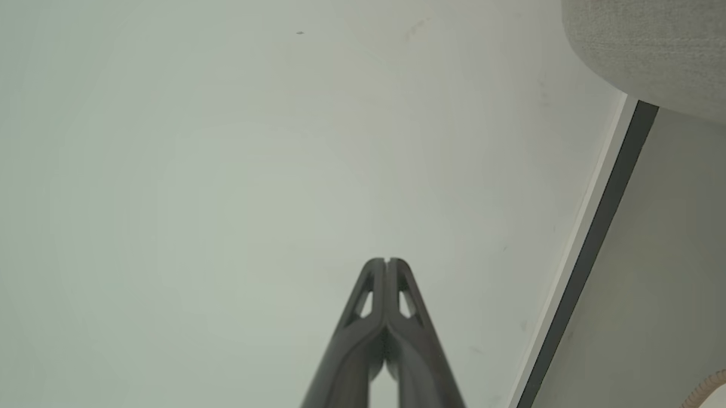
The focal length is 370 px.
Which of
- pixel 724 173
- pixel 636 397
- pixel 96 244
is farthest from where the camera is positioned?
pixel 96 244

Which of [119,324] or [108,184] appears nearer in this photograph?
[108,184]

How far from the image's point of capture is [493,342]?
745 millimetres

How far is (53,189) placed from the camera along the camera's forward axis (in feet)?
2.016

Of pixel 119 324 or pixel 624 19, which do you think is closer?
pixel 624 19

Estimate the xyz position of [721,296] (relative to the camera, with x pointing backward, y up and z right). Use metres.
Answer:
(-0.409, -0.116, 0.452)

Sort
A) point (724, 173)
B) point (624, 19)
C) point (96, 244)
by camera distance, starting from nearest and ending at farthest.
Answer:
point (624, 19)
point (724, 173)
point (96, 244)

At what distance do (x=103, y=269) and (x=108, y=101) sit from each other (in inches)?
12.24

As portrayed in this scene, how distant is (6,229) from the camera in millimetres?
643

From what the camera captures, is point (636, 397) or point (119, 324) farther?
point (119, 324)

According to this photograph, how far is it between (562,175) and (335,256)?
0.424m

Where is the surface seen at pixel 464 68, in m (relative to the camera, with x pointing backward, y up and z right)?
(-0.537, 0.201, 0.150)

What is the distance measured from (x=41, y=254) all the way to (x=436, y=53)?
2.498ft

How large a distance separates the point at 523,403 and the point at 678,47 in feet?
2.805

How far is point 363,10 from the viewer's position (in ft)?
1.682

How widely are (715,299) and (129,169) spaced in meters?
0.868

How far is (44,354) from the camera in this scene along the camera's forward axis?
767mm

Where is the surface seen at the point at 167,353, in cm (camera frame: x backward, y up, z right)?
(-76.0, -31.2, -40.6)

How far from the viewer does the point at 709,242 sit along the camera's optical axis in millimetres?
433

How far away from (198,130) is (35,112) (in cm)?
24.0

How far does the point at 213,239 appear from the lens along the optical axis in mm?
658

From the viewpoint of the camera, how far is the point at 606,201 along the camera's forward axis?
0.603 m

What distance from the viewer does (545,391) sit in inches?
30.87
